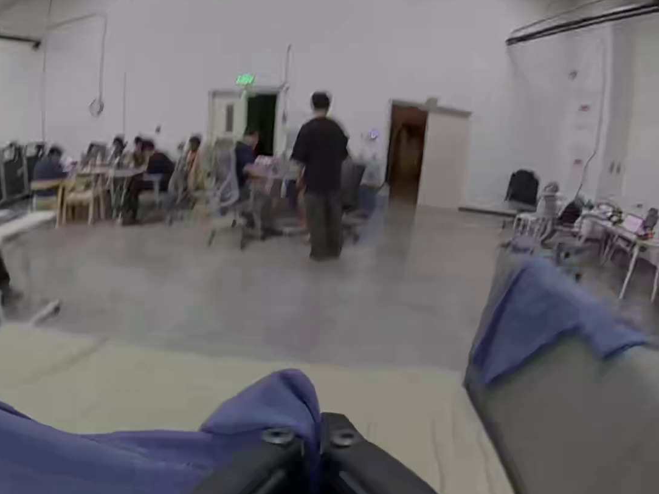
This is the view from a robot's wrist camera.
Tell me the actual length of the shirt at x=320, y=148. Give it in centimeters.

It's about 75 cm long.

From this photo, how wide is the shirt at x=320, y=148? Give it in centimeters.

I'd put it at 50 cm.

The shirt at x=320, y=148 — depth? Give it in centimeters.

Somewhere near 321 cm.

